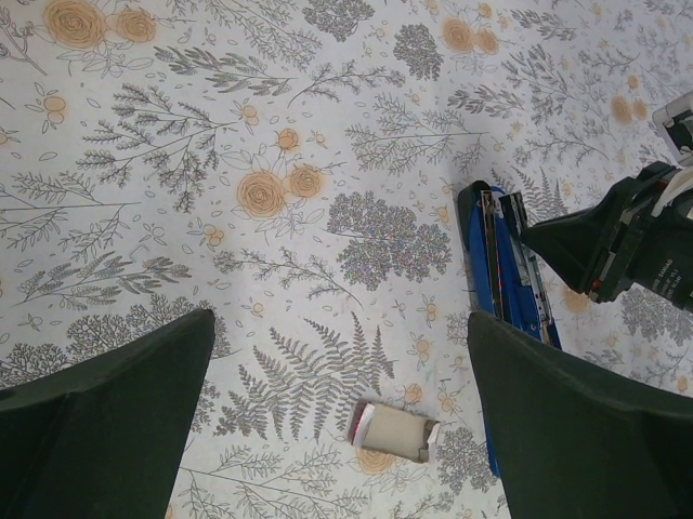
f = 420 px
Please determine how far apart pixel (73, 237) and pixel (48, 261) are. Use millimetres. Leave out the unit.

22

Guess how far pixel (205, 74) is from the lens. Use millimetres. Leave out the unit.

341

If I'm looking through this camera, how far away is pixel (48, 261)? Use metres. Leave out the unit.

0.284

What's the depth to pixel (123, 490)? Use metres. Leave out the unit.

0.091

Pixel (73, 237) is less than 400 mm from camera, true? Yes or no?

Yes.

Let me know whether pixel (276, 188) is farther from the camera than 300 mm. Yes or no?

Yes.

